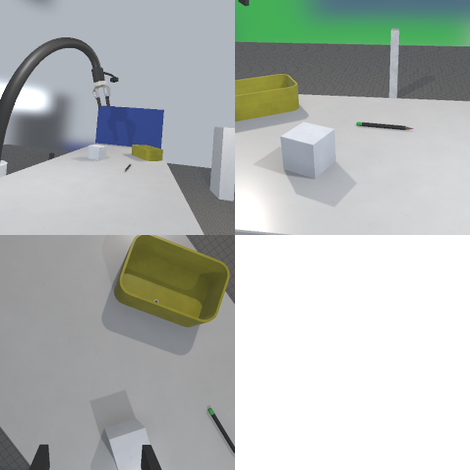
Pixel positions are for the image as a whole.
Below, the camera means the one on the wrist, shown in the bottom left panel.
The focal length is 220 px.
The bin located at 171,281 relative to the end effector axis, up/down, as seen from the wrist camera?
up 14.7 cm
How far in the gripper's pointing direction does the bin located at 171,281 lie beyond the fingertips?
34.5 cm
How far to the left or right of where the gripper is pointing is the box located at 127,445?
right 5.6 cm
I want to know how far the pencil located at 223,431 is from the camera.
45.7 cm
